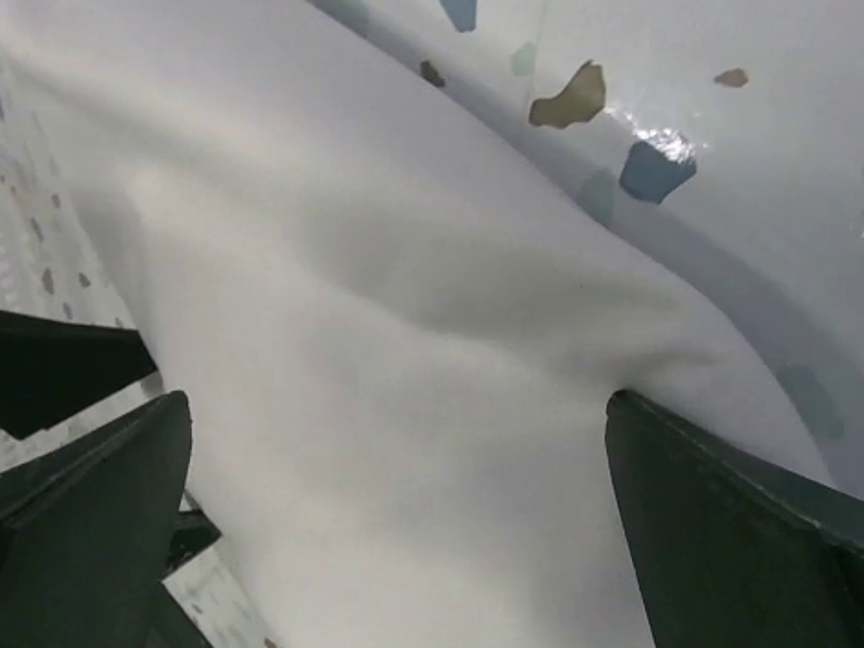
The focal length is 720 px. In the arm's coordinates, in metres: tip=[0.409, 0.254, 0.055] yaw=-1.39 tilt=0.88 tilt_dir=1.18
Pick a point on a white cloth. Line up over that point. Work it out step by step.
White cloth: pixel (399, 329)
Going straight down, the gripper lands at: (463, 372)
Offset right in the image ≈ -0.018 m
Offset up in the image ≈ 0.005 m
Image right, in the arm's axes = (cos(yaw), sin(yaw)) = (cos(-1.39), sin(-1.39)) = (0.180, -0.984)
Image up, in the arm's axes = (-sin(yaw), cos(yaw)) = (0.984, 0.180)
Move = offset right * image right + offset up * image up = -0.018 * (0.180, -0.984) + 0.005 * (0.984, 0.180) = (0.002, 0.019) m
Goal = tip + move = (0.409, 0.254) + (0.002, 0.019) = (0.411, 0.273) m
Length of the move = sqrt(0.002^2 + 0.019^2) = 0.019 m
Lined up before moving (within 0.02 m)? 0.019 < 0.02, so yes
